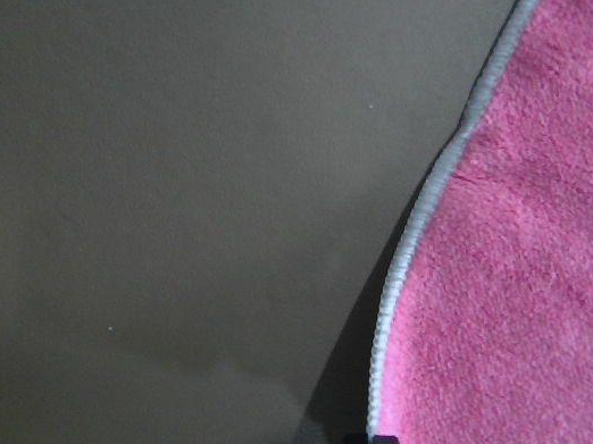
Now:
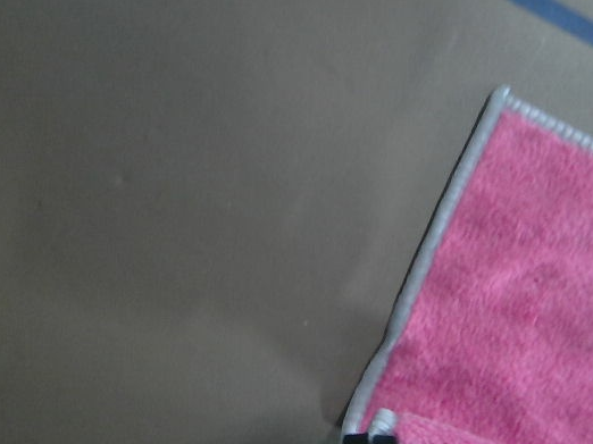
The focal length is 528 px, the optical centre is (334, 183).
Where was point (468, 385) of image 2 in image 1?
[556, 181]
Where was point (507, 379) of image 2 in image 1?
out of view
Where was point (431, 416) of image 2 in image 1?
[512, 213]
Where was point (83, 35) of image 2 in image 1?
out of view
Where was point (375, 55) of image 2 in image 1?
out of view
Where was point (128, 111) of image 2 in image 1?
out of view
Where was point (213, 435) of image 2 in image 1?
[264, 217]
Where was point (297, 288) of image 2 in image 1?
[362, 62]
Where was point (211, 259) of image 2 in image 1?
[267, 22]
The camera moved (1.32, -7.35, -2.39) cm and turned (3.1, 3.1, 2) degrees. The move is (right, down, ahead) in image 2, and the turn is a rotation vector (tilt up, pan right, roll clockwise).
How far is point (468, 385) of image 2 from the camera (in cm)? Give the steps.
In image 1: (556, 181)
Lens distortion: small
Without the rotation = (556, 181) rotated by (-3.1, -3.1, -2) degrees = (524, 202)
Parallax in y = 202 - 385 = -183 px
Pixels from centre = 202 - 183 = 19 px
Depth = (focal length * move down - pixels from centre * move ahead) / parallax = (528 * (-7.35) - 19 * (-2.39)) / (-183) = (-3880.8 - (-45.41)) / (-183) = -3835.39 / (-183) = 21.0 cm
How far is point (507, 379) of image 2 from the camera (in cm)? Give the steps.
In image 1: out of view, so can't triangulate
Depth ~ 21.2 cm
